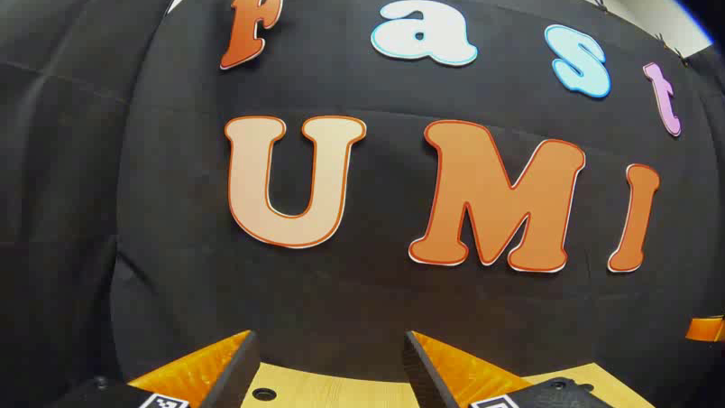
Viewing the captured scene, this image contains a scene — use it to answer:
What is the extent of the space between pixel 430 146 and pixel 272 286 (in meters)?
0.51

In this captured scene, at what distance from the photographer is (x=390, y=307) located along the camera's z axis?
2.022 ft

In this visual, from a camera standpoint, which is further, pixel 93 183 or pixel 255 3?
pixel 255 3

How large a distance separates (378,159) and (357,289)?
0.33 m

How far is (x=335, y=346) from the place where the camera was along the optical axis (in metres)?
0.64

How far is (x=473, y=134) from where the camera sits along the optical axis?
0.53m

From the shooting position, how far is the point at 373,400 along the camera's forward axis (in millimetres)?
534

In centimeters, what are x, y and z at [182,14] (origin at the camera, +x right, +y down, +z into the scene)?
(-55.0, -71.0, 59.8)

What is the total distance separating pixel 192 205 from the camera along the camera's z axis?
629 millimetres

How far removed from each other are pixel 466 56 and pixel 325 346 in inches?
33.16

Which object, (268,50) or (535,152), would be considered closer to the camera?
(535,152)

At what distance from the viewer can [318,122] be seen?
23.83 inches

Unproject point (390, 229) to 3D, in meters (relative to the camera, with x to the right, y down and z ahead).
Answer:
(0.057, 0.060, 0.590)

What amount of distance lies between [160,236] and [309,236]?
1.281ft

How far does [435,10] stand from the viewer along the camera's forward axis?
0.53 m

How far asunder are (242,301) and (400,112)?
63.4 cm

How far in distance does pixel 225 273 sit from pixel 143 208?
29.1 centimetres

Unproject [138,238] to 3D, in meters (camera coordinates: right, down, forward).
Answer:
(-0.571, 0.097, 0.572)

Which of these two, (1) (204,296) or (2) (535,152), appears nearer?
(2) (535,152)

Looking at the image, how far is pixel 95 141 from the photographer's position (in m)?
0.46

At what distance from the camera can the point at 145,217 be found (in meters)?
0.58
